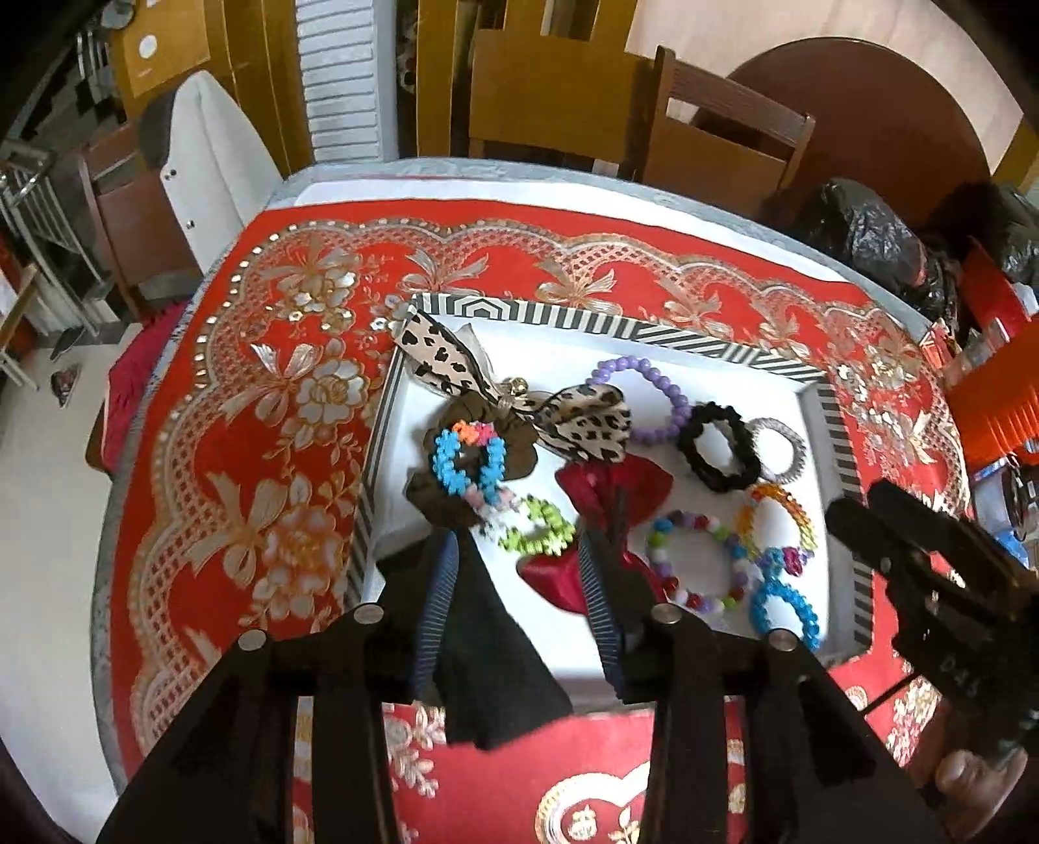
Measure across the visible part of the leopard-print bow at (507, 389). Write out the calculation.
Real size ≈ 13.1 cm
Endpoints: (399, 347), (627, 437)
Size in pixels = √((627 − 399)² + (437 − 347)²) = 245 px
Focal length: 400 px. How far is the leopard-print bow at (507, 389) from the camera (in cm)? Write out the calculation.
Depth = focal length × real size ÷ size in pixels = 400 × 13.1 ÷ 245 = 21.4 cm
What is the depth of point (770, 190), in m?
0.644
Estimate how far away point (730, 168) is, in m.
0.615
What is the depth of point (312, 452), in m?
0.220
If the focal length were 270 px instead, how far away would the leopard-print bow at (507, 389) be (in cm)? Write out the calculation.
Depth = focal length × real size ÷ size in pixels = 270 × 13.1 ÷ 245 = 14.4 cm
